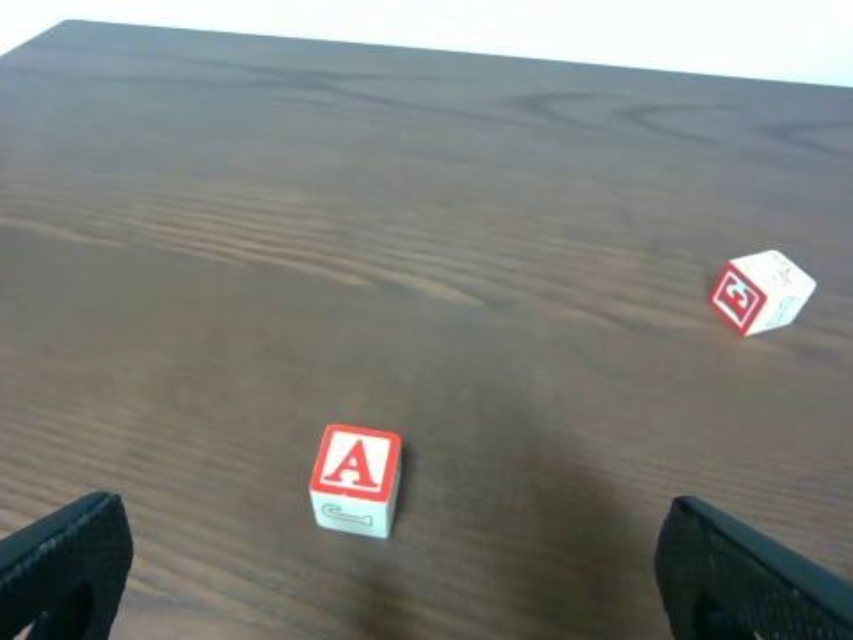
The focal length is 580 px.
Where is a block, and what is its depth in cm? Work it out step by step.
Position in the image: (354, 488)
Opposite edges: (346, 530), (364, 429)
Span in the image = sqrt((364 - 346)**2 + (530 - 429)**2) = 103 px
Physical span ~ 4.0 cm
Depth = focal length * physical span / span in the image = 580 * 4.0 / 103 = 22.5 cm
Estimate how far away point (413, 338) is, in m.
0.303
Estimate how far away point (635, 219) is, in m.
0.372
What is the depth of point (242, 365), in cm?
29.2
